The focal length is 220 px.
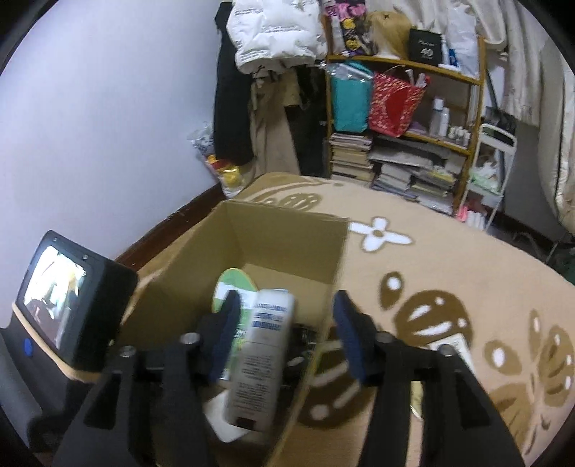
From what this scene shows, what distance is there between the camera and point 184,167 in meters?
1.043

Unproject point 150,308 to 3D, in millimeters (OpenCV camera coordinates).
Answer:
(-121, 61, 162)

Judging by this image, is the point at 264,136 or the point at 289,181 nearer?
the point at 289,181

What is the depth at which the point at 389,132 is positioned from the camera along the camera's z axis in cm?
77.2

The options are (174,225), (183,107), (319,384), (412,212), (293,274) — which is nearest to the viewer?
(319,384)

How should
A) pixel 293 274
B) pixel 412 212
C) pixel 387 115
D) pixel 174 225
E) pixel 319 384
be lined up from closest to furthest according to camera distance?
1. pixel 319 384
2. pixel 293 274
3. pixel 412 212
4. pixel 387 115
5. pixel 174 225

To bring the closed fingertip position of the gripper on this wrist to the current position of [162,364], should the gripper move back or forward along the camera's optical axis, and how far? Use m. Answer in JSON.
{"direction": "back", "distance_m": 0.068}

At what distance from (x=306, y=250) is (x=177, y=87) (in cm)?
107.5

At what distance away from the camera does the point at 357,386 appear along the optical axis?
0.184 meters

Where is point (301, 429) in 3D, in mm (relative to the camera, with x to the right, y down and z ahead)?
(14, 187, 157)

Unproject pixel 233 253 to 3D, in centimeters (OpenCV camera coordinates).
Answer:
(-6.9, 1.9, 27.8)

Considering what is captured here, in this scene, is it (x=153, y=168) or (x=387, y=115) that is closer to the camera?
(x=387, y=115)

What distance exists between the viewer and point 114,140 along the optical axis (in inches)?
26.75

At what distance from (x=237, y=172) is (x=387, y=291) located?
3.222ft

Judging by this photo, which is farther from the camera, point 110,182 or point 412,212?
point 110,182

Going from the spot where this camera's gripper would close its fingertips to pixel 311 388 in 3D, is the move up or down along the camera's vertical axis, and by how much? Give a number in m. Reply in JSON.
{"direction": "down", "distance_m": 0.117}

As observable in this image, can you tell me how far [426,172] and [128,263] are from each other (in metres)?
1.535

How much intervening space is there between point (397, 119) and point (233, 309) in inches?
36.37

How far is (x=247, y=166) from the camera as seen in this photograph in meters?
1.063

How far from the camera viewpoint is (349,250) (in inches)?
12.57

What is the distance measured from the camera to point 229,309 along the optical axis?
0.097 m

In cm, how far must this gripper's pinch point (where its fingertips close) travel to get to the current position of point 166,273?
12.1

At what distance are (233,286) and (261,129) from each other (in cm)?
92.3

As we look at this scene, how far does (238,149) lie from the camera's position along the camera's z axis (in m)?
0.970

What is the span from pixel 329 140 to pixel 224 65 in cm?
61.2

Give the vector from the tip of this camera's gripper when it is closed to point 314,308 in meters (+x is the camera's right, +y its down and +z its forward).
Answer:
(0.031, 0.046, 0.123)

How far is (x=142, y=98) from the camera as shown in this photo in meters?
0.690
